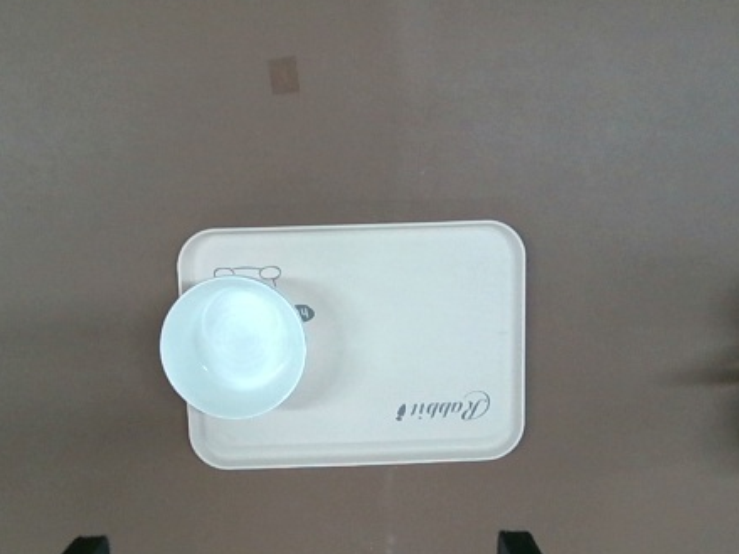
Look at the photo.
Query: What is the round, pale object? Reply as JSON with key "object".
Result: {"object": "bowl"}
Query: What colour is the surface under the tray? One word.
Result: Brown
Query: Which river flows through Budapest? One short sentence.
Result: The Danube flows through Budapest.
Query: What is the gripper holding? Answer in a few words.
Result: Nothing at all.
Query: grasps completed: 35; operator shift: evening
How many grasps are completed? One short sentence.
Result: 35 grasps are completed.
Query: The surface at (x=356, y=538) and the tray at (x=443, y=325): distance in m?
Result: About 0.219 m, straight-line.
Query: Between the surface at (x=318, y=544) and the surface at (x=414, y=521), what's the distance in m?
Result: Roughly 0.094 m.
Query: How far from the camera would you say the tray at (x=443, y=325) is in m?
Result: Its depth is about 0.589 m.
